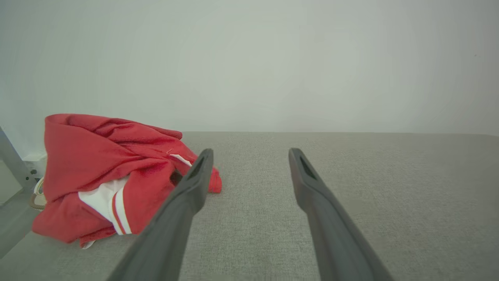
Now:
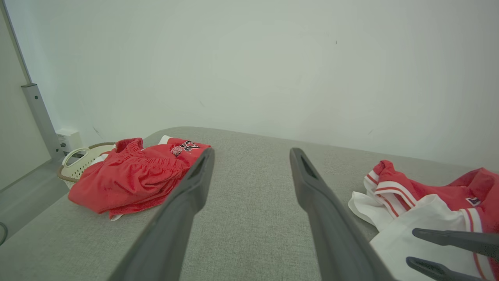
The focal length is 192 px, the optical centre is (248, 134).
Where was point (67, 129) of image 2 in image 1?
[35, 154]
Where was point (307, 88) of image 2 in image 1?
[279, 78]
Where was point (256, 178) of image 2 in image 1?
[236, 178]
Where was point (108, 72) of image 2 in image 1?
[69, 87]
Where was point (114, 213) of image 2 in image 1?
[86, 240]
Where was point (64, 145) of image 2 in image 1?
[34, 172]
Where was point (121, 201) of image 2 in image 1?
[91, 227]
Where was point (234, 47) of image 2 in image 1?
[199, 44]
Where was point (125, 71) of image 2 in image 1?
[86, 84]
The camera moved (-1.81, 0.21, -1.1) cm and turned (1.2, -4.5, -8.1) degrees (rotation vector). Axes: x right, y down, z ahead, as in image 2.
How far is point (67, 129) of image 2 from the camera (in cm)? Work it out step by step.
In image 1: (35, 154)
Lens distortion: too large to triangulate
Estimated depth: about 77.6 cm
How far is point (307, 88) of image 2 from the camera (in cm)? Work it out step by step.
In image 1: (279, 78)
Lens distortion: small
Corrected for the turn = (279, 78) rotated by (-1.2, 4.5, 8.1) degrees = (302, 87)
Shift in x = 302 - 307 = -5 px, too small to triangulate
Estimated depth: about 55.3 cm
